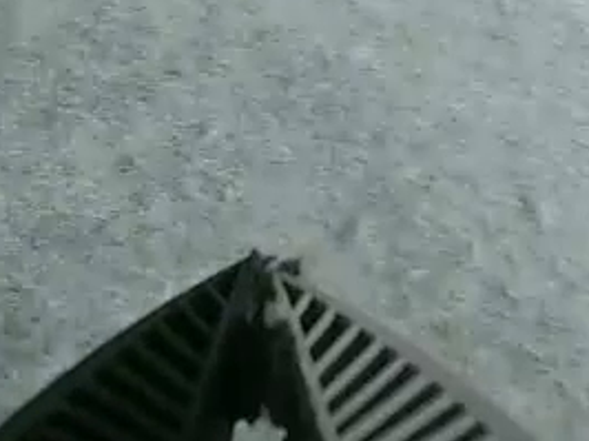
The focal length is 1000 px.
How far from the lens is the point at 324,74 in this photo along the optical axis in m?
0.342

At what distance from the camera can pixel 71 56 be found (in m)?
0.300

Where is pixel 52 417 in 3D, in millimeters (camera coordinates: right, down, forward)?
(-24, 19, 102)

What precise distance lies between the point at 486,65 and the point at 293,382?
0.292 m

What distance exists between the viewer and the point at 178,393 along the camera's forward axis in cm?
10.8

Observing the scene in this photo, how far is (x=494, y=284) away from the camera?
1.021 ft

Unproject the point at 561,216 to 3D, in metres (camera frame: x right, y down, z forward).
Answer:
(0.093, -0.002, 0.345)

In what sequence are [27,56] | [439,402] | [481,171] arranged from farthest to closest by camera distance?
[481,171], [27,56], [439,402]

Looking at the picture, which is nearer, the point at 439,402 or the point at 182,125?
the point at 439,402

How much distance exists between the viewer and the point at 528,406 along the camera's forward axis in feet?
0.937

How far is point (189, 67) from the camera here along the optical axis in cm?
31.8

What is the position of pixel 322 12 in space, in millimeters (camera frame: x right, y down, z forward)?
(10, -77, 364)

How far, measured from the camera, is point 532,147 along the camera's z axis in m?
0.363

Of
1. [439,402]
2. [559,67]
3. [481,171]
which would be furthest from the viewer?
[559,67]

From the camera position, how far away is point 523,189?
34.6 cm

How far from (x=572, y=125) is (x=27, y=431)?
31.8 cm

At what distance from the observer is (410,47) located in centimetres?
37.2

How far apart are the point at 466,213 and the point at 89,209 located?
0.125 meters

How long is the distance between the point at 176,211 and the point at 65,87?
0.051 meters

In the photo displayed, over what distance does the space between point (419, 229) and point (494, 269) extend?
2.7cm

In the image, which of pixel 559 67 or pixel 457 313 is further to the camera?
pixel 559 67

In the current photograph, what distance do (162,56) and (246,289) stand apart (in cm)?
20.0
